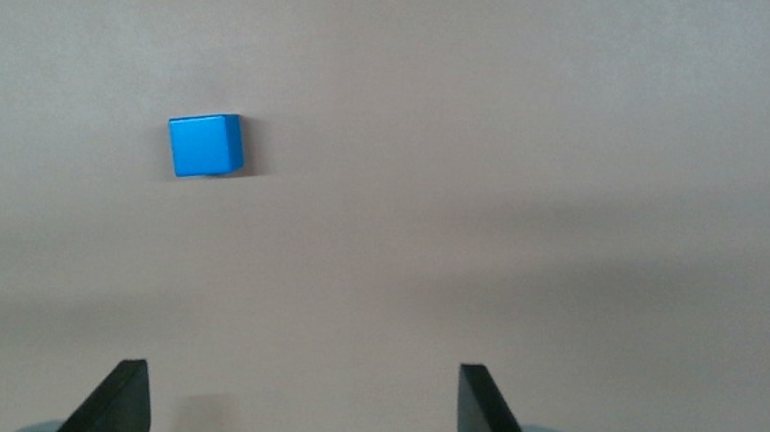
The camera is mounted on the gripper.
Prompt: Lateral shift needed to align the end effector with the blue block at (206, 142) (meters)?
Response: left 0.103

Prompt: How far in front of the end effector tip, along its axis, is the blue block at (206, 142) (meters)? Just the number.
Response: 0.293

